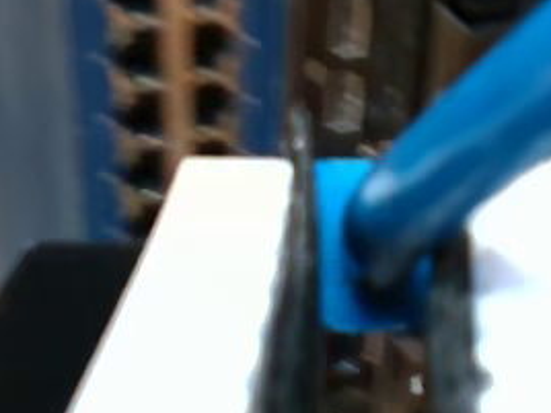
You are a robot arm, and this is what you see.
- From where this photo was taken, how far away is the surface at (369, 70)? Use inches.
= 11.1
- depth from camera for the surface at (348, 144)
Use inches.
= 11.6
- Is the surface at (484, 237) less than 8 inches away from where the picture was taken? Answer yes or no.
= Yes.
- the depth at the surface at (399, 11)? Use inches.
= 10.8
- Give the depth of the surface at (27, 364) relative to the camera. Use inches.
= 3.2
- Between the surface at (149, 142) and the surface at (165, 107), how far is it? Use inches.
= 0.3
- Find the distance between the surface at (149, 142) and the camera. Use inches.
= 10.6
